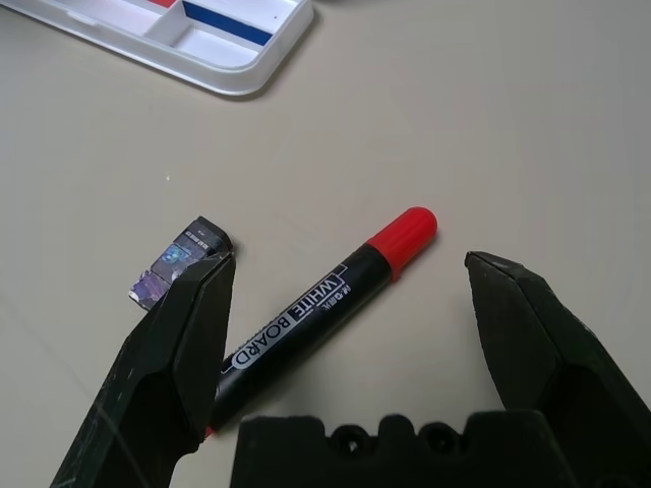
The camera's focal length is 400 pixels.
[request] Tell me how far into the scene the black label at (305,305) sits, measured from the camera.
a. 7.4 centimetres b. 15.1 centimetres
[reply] b
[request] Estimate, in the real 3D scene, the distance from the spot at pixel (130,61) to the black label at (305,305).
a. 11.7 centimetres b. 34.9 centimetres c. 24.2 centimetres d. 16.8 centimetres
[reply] d
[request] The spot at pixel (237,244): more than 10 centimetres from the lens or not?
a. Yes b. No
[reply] a
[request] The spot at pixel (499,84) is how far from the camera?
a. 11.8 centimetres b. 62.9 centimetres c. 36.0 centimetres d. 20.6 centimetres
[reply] d
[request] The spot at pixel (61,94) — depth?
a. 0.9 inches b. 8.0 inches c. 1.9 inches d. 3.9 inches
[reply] b
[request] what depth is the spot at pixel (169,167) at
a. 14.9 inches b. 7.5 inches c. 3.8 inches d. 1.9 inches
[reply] b
